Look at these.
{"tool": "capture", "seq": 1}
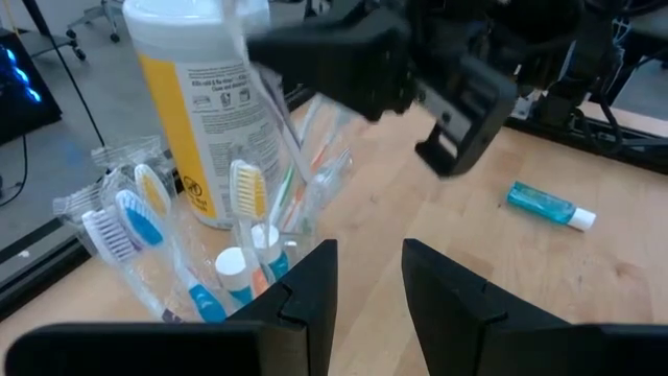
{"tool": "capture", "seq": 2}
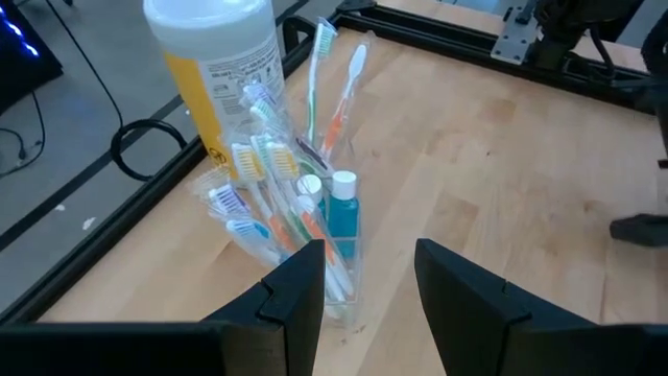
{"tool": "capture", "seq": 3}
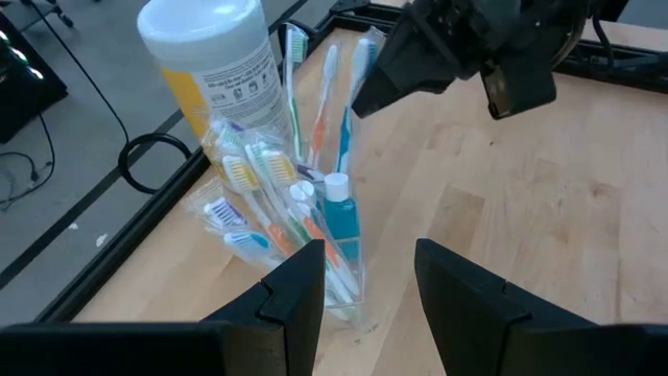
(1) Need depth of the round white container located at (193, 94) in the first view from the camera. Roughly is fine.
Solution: 251 mm.
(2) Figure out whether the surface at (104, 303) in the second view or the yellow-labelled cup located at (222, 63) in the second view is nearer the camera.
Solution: The yellow-labelled cup located at (222, 63) in the second view.
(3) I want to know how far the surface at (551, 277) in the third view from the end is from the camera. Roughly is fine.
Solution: 335 mm.
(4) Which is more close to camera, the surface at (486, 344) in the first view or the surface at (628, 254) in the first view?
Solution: The surface at (486, 344) in the first view.
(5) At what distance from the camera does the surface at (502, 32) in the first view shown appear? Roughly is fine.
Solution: 232 mm.
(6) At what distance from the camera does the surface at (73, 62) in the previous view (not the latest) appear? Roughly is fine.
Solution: 2041 mm.
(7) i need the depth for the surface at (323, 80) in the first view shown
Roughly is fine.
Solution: 185 mm.
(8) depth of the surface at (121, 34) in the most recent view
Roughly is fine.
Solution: 2375 mm.
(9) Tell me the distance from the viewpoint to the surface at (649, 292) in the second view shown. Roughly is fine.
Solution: 340 mm.
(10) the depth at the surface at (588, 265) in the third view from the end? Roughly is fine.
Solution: 346 mm.
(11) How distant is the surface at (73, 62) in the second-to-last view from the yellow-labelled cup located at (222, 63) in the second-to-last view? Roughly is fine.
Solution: 2418 mm.
